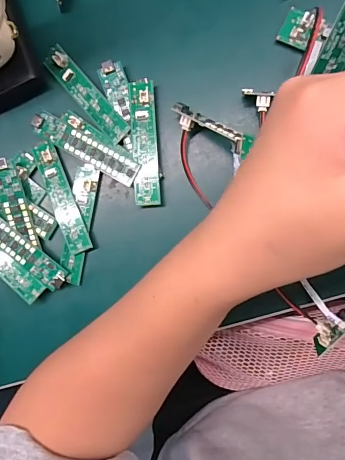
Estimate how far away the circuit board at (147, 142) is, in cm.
26.8
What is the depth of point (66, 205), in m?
0.28
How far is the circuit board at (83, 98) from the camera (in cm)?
27.6
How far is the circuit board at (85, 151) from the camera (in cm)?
27.7
